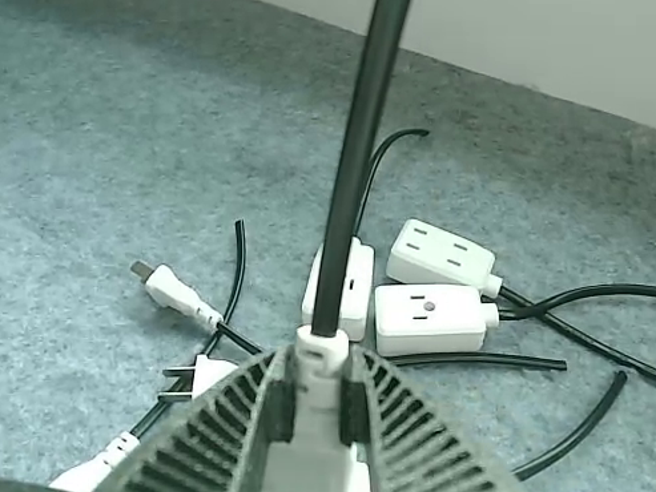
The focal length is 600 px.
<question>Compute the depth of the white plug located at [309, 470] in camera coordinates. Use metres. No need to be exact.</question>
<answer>The depth of the white plug located at [309, 470] is 0.12 metres.</answer>
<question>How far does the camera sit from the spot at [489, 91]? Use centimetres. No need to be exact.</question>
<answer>The spot at [489, 91] lies at roughly 44 centimetres from the camera.</answer>
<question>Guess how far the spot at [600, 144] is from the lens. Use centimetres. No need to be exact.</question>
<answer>The distance between the lens and the spot at [600, 144] is 39 centimetres.</answer>
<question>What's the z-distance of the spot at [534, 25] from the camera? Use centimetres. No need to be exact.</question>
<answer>The spot at [534, 25] lies at roughly 41 centimetres from the camera.</answer>
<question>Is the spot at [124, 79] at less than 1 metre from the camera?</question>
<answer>yep</answer>
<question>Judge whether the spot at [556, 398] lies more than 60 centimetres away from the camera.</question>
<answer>nope</answer>
